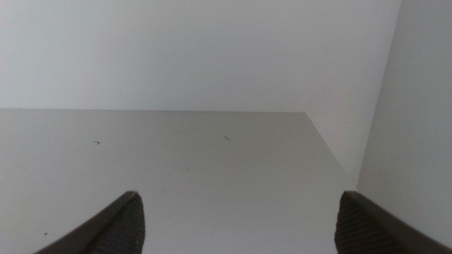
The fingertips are 19 centimeters off the table.
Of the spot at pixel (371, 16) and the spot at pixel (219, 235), the spot at pixel (371, 16) is higher.
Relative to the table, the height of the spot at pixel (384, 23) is 19 centimeters.
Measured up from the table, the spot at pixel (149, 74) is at 7 centimeters.
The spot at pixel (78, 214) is 0 centimeters above the table.
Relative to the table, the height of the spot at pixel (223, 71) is 8 centimeters.
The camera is 27 centimeters above the table.
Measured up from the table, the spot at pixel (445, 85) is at 12 centimeters.
